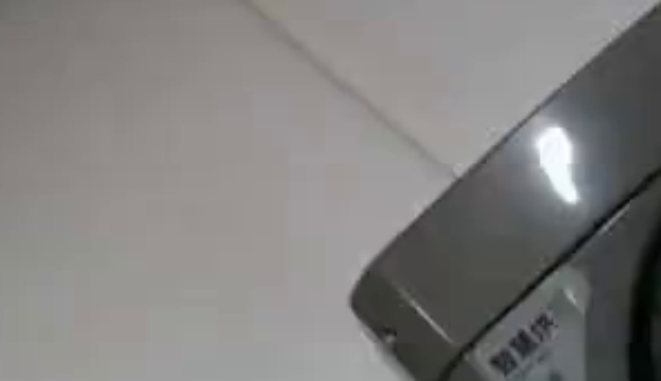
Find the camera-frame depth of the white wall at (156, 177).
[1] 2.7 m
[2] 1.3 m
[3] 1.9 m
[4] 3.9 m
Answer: [3] 1.9 m
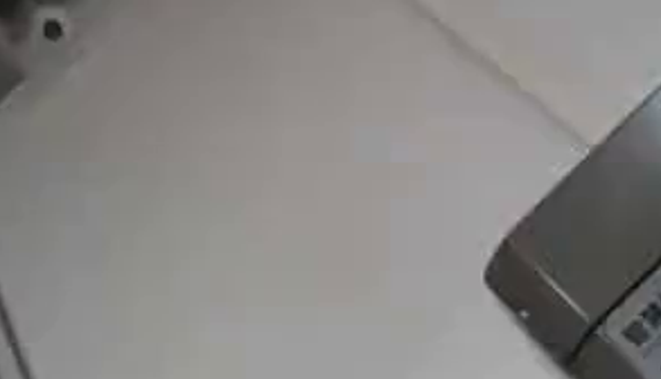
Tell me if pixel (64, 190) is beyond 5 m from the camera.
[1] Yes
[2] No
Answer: [2] No
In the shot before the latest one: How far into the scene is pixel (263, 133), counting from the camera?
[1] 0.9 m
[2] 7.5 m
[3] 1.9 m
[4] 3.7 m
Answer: [3] 1.9 m
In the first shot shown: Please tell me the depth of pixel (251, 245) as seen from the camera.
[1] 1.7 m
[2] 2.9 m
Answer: [1] 1.7 m
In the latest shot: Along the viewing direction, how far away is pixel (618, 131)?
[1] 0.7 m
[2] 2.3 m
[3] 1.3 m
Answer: [1] 0.7 m
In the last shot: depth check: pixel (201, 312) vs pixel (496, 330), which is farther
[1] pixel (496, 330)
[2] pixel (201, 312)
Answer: [2] pixel (201, 312)
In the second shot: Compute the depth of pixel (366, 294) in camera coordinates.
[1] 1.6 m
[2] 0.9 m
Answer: [1] 1.6 m
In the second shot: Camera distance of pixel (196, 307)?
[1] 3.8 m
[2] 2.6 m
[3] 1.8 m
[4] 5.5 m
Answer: [3] 1.8 m
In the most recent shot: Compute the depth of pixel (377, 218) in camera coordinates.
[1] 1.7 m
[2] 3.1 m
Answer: [1] 1.7 m
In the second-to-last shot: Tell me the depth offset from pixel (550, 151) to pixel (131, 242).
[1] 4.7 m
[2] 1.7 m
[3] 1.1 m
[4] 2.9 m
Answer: [3] 1.1 m
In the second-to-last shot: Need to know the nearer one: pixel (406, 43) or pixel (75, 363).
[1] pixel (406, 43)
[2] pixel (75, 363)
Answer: [2] pixel (75, 363)
